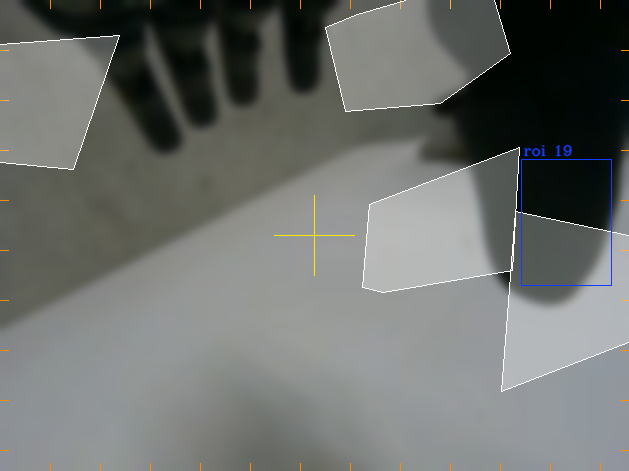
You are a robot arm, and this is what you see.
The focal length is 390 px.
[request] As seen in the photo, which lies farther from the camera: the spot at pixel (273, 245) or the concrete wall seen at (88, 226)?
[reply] the concrete wall seen at (88, 226)
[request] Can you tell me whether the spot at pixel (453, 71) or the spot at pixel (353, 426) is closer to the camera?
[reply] the spot at pixel (353, 426)
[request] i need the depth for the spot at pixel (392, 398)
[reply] ~251 mm
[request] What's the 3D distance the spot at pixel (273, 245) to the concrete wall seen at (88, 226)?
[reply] ~321 mm
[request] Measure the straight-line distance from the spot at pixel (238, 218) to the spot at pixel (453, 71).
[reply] ~944 mm
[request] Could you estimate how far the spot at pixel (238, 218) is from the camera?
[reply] ~718 mm
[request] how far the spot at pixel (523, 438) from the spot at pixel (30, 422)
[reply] ~385 mm
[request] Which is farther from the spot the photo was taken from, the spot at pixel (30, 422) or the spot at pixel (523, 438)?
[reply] the spot at pixel (30, 422)
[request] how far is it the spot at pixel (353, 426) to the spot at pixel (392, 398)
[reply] ~32 mm
